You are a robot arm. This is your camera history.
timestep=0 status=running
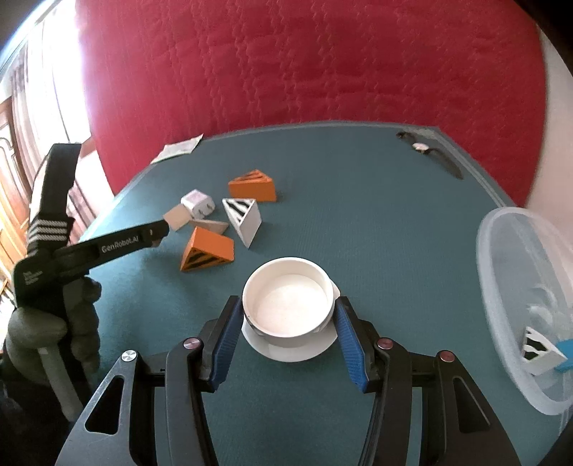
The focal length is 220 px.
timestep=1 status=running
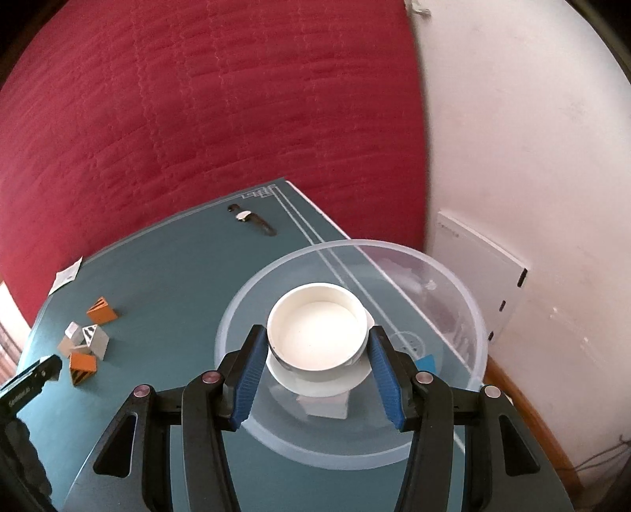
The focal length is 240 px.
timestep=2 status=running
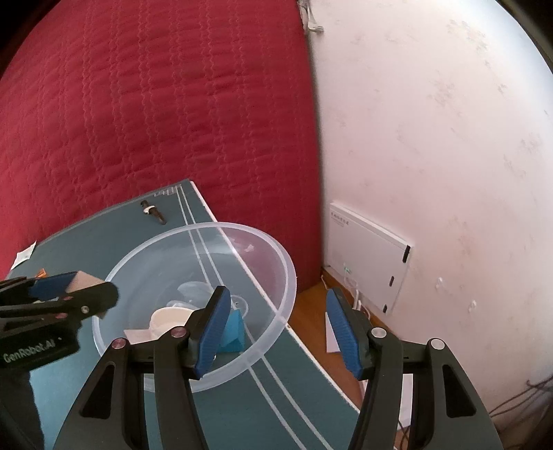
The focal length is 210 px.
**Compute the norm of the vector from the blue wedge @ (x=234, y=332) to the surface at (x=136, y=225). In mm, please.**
367 mm.

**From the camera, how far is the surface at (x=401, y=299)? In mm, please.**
670 mm.

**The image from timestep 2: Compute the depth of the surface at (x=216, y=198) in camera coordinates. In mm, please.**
690 mm.

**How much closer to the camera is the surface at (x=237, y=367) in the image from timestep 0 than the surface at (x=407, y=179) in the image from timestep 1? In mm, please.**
600 mm.

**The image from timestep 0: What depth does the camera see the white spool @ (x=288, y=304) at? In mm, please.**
122 mm.

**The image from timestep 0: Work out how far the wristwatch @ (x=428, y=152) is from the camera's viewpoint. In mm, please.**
310 mm.

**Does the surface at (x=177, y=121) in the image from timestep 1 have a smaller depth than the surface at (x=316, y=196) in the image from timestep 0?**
No.

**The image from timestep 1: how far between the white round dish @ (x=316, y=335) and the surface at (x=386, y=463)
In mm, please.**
91 mm.

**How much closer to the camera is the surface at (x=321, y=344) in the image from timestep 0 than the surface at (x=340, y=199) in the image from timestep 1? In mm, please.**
581 mm.

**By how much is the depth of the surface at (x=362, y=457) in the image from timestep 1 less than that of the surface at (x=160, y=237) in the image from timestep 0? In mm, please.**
95 mm.

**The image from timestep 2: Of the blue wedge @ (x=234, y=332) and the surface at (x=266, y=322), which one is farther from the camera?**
The surface at (x=266, y=322).

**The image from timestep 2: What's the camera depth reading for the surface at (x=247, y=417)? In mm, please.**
116 mm.

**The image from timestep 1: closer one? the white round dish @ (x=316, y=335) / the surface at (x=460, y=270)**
The white round dish @ (x=316, y=335).

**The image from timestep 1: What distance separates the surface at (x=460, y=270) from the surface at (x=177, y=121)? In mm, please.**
989 mm.

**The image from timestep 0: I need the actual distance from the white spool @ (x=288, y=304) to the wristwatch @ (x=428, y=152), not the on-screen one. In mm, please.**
370 mm.

